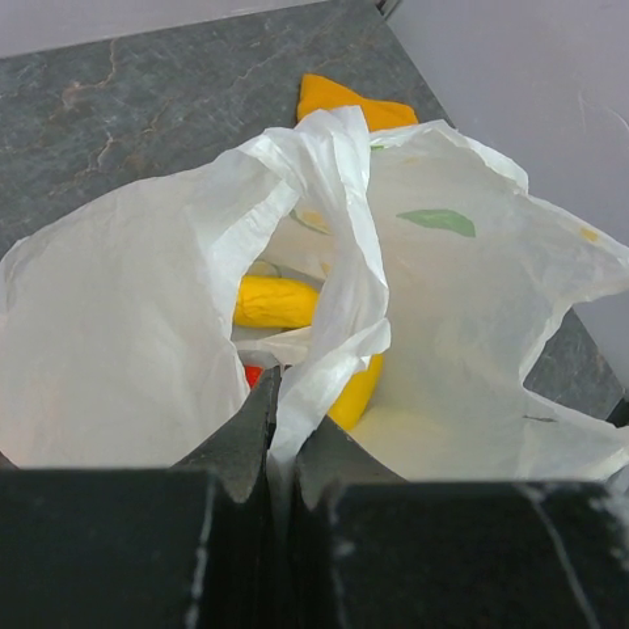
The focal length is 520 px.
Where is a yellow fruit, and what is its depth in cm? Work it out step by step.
Location: (270, 302)
Edge pixels: (274, 326), (278, 278)
Size in the image = √((278 - 274)² + (326 - 278)²) = 48 px
True size ≈ 4.6 cm
Distance from the camera = focal length × true size / size in the image = 520 × 4.6 / 48 = 49.8 cm
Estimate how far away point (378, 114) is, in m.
0.659
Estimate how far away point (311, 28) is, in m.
0.680
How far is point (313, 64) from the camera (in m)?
0.660
